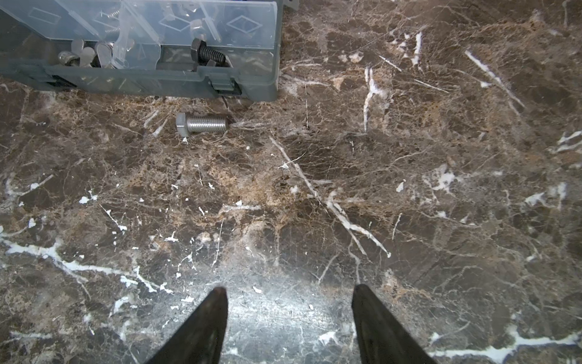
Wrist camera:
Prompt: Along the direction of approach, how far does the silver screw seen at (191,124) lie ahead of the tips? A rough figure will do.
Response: Something like 15 centimetres.

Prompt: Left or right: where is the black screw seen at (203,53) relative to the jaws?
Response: Easy: left.

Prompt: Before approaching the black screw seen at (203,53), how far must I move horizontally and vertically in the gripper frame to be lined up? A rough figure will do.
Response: To center the black screw seen at (203,53) on the tool axis, the gripper moves 10 centimetres left and 10 centimetres up.

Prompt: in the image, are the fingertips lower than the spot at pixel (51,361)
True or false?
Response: False.

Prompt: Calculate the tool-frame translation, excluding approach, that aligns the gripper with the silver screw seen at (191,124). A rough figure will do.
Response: Move the gripper 11 centimetres left and 4 centimetres up.

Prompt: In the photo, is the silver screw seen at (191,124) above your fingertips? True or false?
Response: True.

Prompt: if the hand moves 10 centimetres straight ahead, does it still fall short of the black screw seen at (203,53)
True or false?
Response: True

